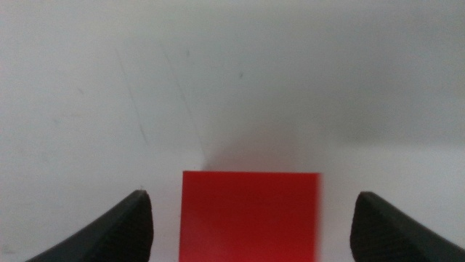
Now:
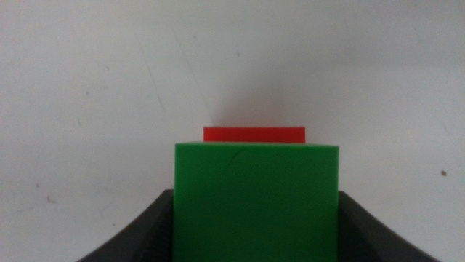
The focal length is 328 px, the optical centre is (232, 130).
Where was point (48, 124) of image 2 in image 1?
[8, 159]
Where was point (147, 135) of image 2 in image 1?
[124, 173]
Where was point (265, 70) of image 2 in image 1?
[274, 95]
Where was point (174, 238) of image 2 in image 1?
on the gripper
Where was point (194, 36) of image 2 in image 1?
[186, 54]
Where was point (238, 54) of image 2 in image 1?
[240, 76]
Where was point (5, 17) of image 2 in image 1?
out of view
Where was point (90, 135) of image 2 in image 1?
[56, 173]
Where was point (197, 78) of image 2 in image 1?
[189, 104]
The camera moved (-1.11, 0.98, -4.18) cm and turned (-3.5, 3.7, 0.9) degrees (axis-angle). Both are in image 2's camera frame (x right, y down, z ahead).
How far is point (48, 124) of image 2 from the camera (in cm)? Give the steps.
In image 1: (8, 159)
Lens distortion: small
Corrected for the turn = (8, 159) rotated by (3.5, -3.7, -0.9) degrees = (-23, 144)
Disparity in x = -23 − 48 = -71 px
Pixels from centre = -23 − 232 = -255 px
Depth = (focal length × move right − pixels from centre × move ahead) / disparity = (328 × (-1.11) − (-255) × (-4.18)) / (-71) = (-364.08 − 1065.9) / (-71) = -1429.98 / (-71) = 20.1 cm
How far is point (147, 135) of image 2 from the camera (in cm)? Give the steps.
In image 1: (124, 173)
Lens distortion: small
Corrected for the turn = (124, 173) rotated by (3.5, -3.7, -0.9) degrees = (101, 155)
Disparity in x = 101 − 147 = -46 px
Pixels from centre = 101 − 232 = -131 px
Depth = (focal length × move right − pixels from centre × move ahead) / disparity = (328 × (-1.11) − (-131) × (-4.18)) / (-46) = (-364.08 − 547.58) / (-46) = -911.66 / (-46) = 19.8 cm
